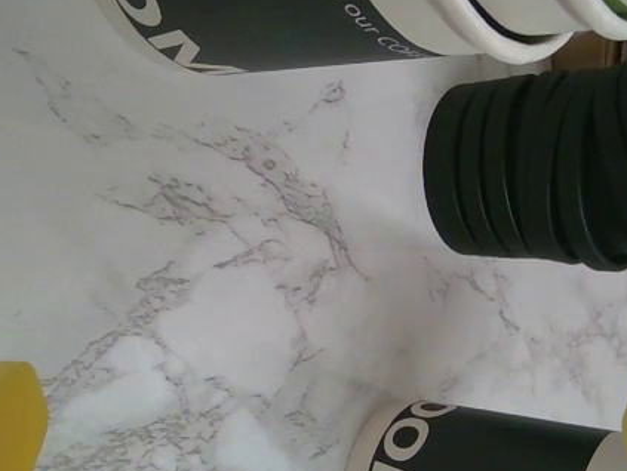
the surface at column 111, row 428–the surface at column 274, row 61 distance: 11.2 centimetres
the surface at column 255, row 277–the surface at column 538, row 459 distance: 11.3 centimetres
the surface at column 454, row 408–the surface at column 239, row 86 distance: 15.4 centimetres
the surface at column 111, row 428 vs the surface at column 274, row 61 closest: The surface at column 274, row 61
